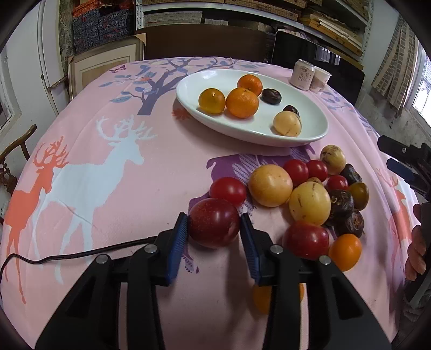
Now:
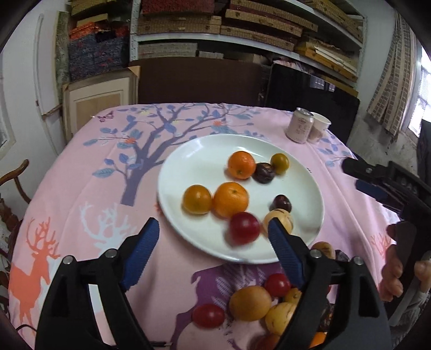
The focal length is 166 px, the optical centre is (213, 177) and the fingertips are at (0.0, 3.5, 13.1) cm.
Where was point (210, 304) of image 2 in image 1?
[229, 177]
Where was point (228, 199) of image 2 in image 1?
[240, 99]
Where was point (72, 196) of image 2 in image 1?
[88, 117]
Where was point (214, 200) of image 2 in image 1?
[228, 100]
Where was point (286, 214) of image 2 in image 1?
[295, 115]
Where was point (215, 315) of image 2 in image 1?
[235, 190]
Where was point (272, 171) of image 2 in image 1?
[278, 94]
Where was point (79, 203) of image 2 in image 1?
[96, 118]
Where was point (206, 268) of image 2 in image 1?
[221, 156]
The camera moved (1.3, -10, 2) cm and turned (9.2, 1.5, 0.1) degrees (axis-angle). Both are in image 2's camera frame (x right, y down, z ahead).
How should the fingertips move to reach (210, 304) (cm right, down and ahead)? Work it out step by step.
Match in image 1: (229, 177)
Lens distortion: too large to triangulate
Depth: about 12.7 cm
Right of the camera: about -0.3 cm
Down from the camera: about 12.4 cm
Offset = (right, down, depth) - fingertips = (-0.3, 12.4, 12.7) - (0.0, 3.5, 13.1) = (-0.3, 8.9, -0.4) cm
Between the fingers? no
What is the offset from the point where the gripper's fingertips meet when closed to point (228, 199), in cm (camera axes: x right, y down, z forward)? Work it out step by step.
Match in image 1: (240, 99)
Lens distortion: too large to triangulate
Depth: about 19.7 cm
Right of the camera = (x - centre x) * depth / focal length = (228 - 213) * 19.7 / 166 = 1.8 cm
Down from the camera = (y - centre y) * depth / focal length = (199 - 177) * 19.7 / 166 = 2.6 cm
Offset = (right, down, depth) - fingertips = (1.8, 2.6, 19.7) - (0.0, 3.5, 13.1) = (1.8, -0.9, 6.6) cm
Between the fingers? no
